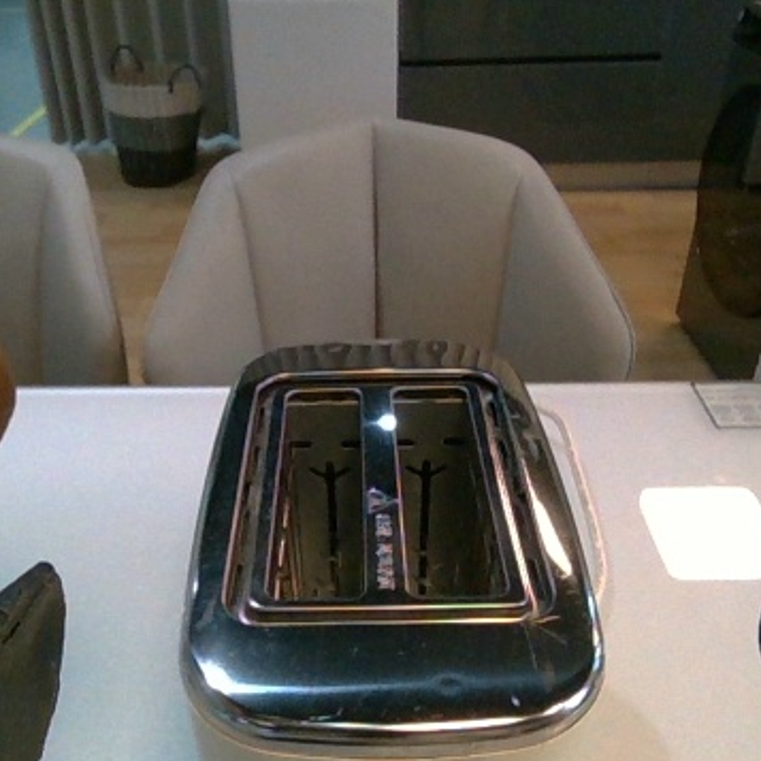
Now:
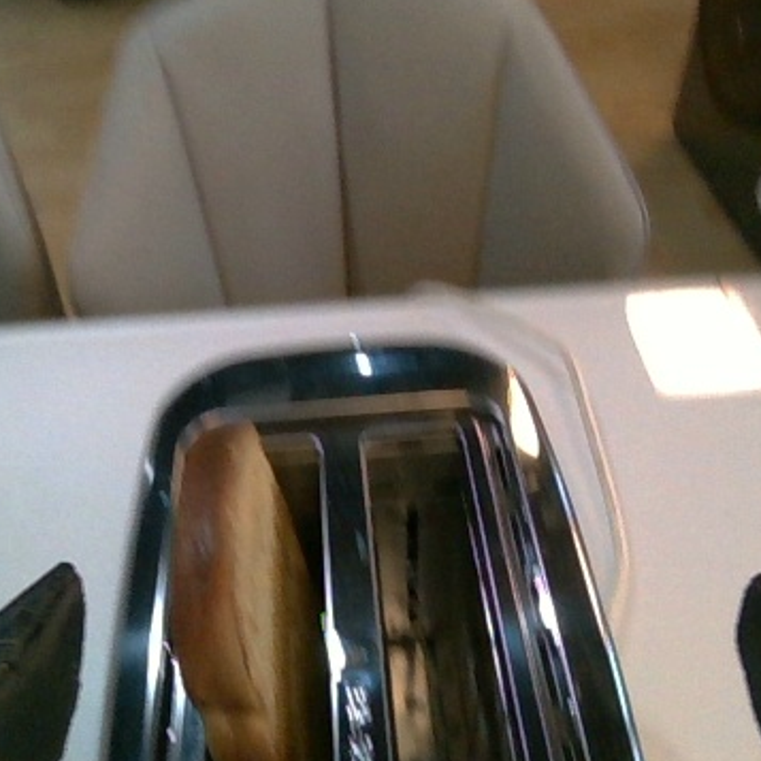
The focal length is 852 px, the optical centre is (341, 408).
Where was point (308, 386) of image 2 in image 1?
[352, 361]
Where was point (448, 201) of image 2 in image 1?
[465, 320]
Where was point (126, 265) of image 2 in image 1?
[192, 346]
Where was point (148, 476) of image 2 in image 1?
[231, 405]
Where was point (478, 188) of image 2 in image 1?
[491, 311]
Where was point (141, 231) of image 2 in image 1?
[207, 320]
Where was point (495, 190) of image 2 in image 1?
[505, 313]
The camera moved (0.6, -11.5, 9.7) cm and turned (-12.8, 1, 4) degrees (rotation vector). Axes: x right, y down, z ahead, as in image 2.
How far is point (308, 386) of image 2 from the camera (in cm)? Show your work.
Same point in image 1: (352, 361)
Lens distortion: small
Without the rotation = (352, 361) rotated by (12.8, -1, -4) degrees = (327, 164)
Disparity in y = 164 - 386 = -222 px
Pixels from centre = 164 - 408 = -244 px
Depth = (focal length * move down - pixels from centre * move ahead) / disparity = (852 * (-11.5) - (-244) * 9.7) / (-222) = (-9798 - (-2366.8)) / (-222) = -7431.2 / (-222) = 33.5 cm
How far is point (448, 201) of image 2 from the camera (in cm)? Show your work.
Same point in image 1: (465, 320)
Lens distortion: small
Without the rotation = (465, 320) rotated by (12.8, -1, -4) degrees = (442, 112)
Disparity in y = 112 - 201 = -89 px
Pixels from centre = 112 - 408 = -296 px
Depth = (focal length * move down - pixels from centre * move ahead) / disparity = (852 * (-11.5) - (-296) * 9.7) / (-89) = (-9798 - (-2871.2)) / (-89) = -6926.8 / (-89) = 77.8 cm
